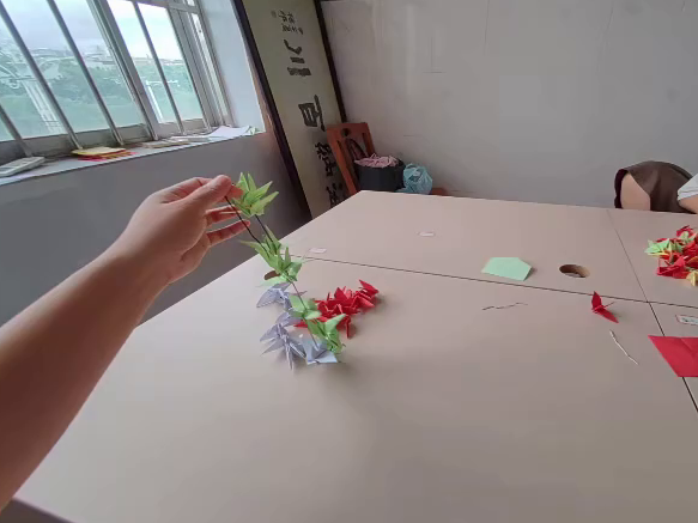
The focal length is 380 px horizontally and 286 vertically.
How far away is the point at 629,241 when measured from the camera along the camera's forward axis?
2.479 ft

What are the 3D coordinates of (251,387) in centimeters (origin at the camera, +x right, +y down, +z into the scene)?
(-10.9, 19.2, 48.1)

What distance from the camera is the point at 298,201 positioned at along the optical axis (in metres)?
1.946

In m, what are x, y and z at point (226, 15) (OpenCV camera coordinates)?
(-0.451, -1.217, 1.408)

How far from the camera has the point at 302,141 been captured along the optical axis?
187.7 centimetres

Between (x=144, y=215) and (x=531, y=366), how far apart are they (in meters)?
0.454

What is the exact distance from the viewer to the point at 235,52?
151.1cm

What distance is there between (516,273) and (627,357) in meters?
0.250

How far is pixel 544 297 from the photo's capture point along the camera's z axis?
1.893ft

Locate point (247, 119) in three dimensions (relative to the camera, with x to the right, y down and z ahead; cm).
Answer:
(-45.7, -87.1, 178.0)

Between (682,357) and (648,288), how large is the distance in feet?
0.661

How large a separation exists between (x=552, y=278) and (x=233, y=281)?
57.2 centimetres

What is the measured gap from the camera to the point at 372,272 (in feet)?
2.233

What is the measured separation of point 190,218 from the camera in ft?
1.035

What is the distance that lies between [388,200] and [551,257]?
1.615 feet

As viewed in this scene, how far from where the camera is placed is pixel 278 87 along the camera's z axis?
164.3cm

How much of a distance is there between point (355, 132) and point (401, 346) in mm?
2039

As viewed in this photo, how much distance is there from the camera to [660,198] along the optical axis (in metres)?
0.958
